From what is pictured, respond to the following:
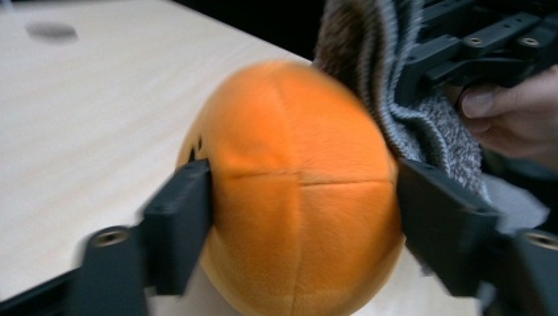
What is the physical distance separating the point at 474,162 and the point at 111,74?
343 millimetres

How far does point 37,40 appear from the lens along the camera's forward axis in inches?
12.86

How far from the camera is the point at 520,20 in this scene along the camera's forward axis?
0.13m

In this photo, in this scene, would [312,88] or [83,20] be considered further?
[83,20]

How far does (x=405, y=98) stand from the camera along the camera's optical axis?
0.12 metres

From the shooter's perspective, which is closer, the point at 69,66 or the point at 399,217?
the point at 399,217

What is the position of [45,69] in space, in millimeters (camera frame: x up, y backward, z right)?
(91, -290, -238)

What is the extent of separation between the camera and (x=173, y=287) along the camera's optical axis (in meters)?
0.07

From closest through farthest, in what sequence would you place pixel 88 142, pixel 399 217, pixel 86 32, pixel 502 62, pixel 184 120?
pixel 399 217, pixel 502 62, pixel 88 142, pixel 184 120, pixel 86 32

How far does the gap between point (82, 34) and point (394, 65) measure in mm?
408

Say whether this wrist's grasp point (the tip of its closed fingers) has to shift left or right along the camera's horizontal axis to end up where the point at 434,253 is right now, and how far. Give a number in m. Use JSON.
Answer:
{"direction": "right", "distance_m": 0.032}

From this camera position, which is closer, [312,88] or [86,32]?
[312,88]

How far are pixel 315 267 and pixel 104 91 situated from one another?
0.29 m

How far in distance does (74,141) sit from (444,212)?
261mm

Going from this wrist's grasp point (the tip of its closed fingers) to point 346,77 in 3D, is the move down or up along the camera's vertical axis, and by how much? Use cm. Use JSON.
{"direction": "up", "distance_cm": 4.0}

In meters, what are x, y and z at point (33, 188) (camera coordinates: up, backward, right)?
(-0.021, -0.190, -0.164)

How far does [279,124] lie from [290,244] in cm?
3.4

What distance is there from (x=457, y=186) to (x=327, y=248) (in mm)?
39

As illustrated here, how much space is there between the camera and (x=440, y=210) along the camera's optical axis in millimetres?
74

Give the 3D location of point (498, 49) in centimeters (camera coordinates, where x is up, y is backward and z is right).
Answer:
(4.9, -12.8, 10.0)

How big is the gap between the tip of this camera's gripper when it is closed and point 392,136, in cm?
4.1

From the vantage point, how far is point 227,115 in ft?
0.30

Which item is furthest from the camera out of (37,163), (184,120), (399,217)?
(184,120)

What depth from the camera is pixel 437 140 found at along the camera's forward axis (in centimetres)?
12.6

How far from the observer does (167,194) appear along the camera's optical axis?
7.2 cm

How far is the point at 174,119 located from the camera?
281mm

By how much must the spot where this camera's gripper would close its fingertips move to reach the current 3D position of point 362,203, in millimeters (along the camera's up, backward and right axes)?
(-7, 29, 14)
